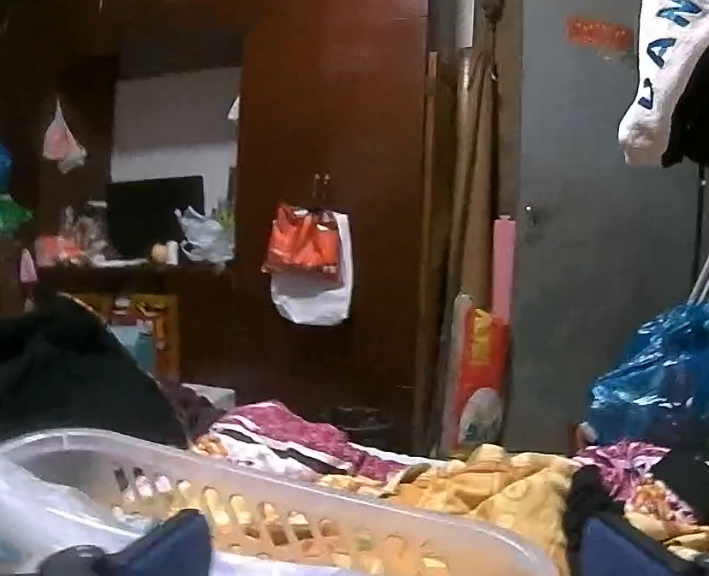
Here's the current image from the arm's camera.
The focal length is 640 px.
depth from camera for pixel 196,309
That's 2.73m.
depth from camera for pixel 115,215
That's 3.08m.
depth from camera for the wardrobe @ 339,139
That's 2.45m.
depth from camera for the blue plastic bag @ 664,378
That's 1.32m.
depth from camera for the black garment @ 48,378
That's 1.26m.
